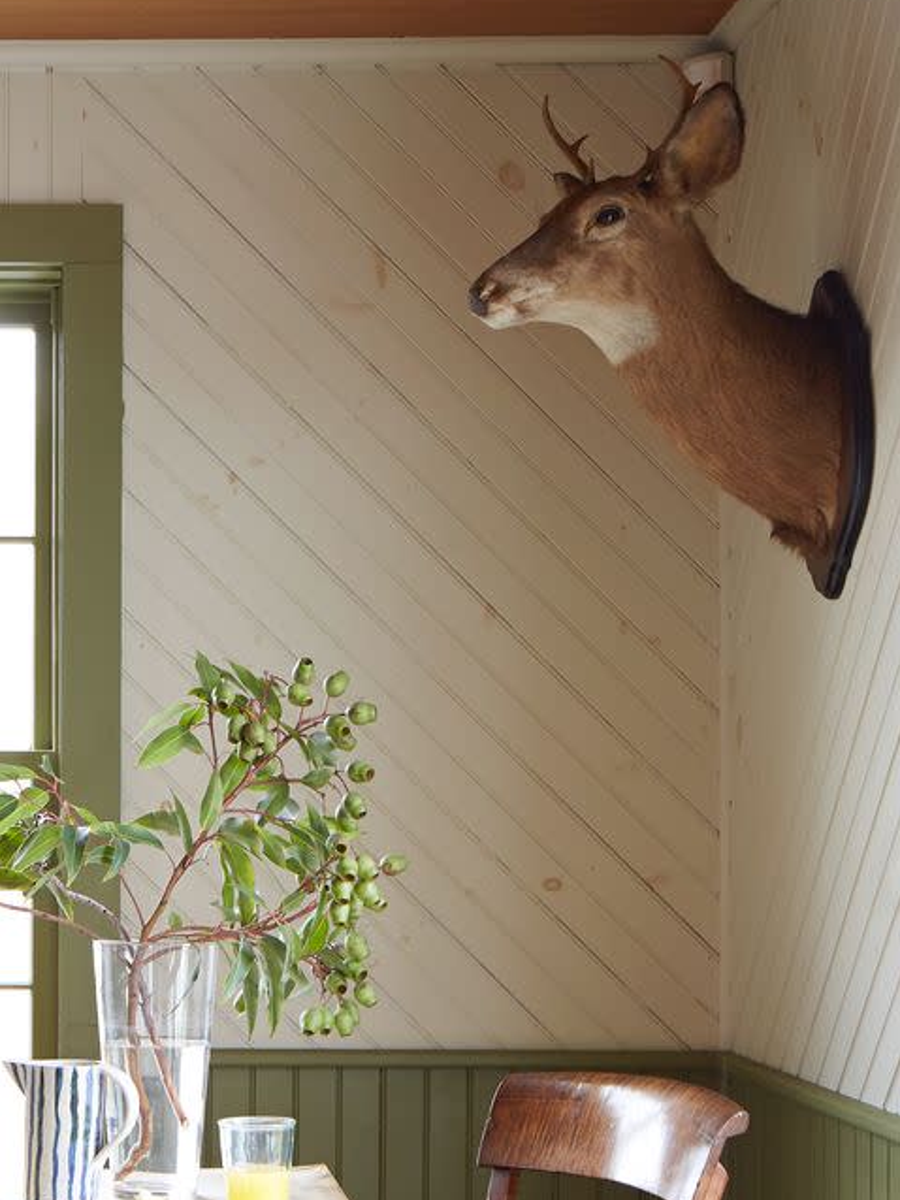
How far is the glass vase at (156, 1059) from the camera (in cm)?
291.6
